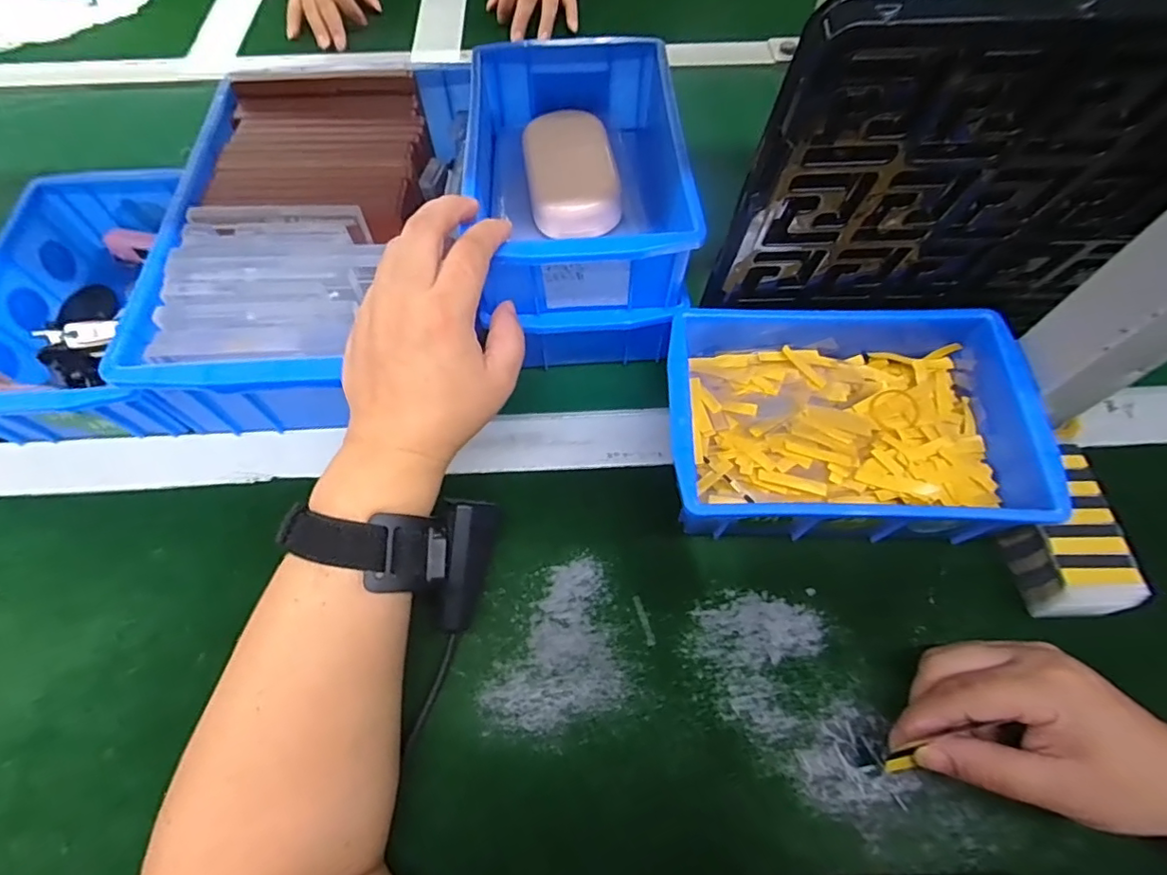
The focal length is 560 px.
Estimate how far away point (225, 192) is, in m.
0.36
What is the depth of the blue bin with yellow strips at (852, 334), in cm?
33.9
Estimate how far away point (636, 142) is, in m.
0.33
